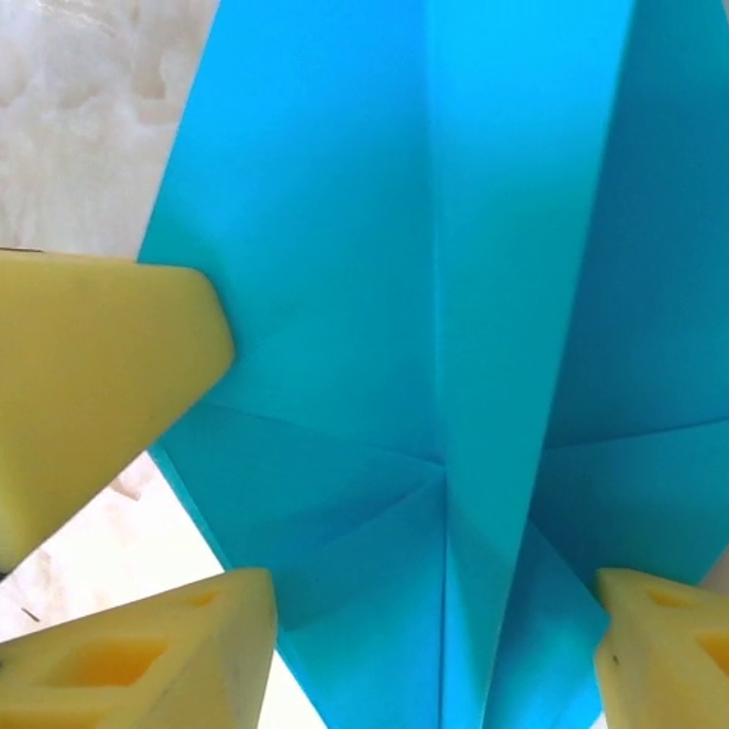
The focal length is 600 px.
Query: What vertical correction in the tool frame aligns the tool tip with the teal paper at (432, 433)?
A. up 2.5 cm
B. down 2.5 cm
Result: A. up 2.5 cm
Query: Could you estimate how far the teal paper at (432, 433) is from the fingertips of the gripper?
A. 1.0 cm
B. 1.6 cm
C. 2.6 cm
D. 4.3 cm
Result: C. 2.6 cm
